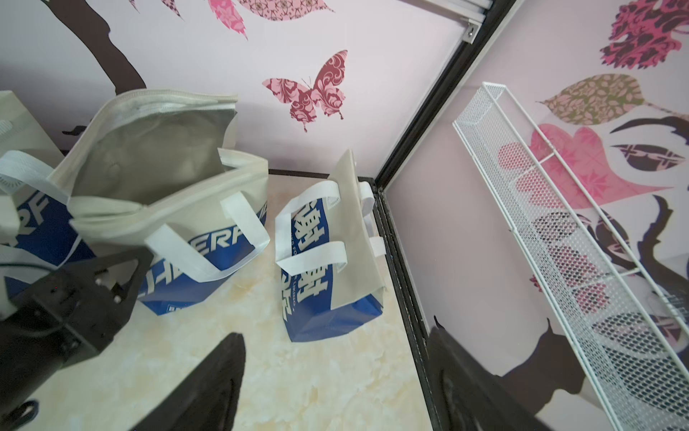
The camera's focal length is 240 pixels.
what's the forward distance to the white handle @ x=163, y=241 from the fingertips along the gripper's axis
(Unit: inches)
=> ~6.2 in.
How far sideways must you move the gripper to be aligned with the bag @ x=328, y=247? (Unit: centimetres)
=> Left by 1.2 cm.
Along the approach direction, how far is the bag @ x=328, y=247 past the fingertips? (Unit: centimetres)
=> ~19.5 cm.
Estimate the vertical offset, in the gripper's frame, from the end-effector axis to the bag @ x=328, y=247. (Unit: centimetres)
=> Down by 9.5 cm.
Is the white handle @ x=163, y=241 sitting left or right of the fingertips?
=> Left.
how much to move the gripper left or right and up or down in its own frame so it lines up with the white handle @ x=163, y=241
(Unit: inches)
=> Left by 7.6 in and down by 2.5 in.
